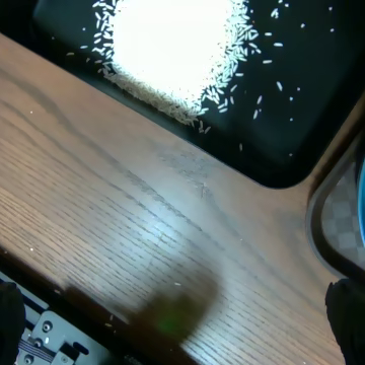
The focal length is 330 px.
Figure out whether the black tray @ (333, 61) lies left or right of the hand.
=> The black tray @ (333, 61)? right.
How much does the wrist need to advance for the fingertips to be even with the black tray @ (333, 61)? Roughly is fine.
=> 18 centimeters or so.
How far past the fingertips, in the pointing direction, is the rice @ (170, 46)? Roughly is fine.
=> 21 centimeters along the approach axis.
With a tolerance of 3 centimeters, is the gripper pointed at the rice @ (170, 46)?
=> No.
